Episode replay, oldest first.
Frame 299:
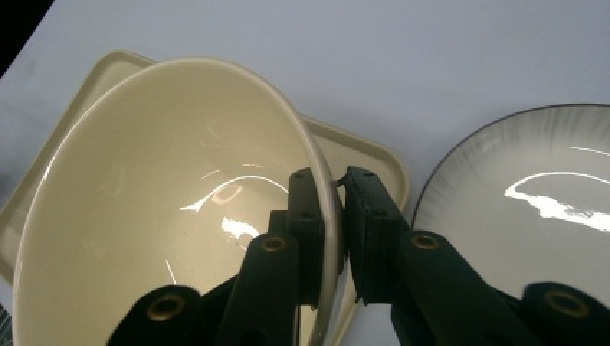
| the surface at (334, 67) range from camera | 275 millimetres |
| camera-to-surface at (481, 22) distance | 245 millimetres |
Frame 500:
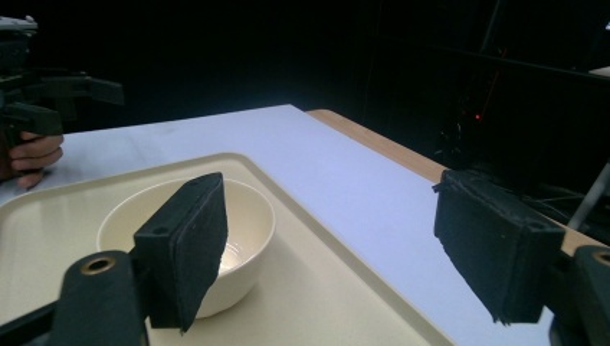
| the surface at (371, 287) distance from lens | 263 millimetres |
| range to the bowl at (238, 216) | 289 millimetres |
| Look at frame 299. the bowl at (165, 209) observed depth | 142 millimetres |
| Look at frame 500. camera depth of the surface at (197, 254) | 76 millimetres |
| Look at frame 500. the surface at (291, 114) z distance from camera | 619 millimetres |
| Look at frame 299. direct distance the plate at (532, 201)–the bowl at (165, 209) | 218 millimetres |
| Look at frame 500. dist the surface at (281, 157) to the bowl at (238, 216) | 186 millimetres |
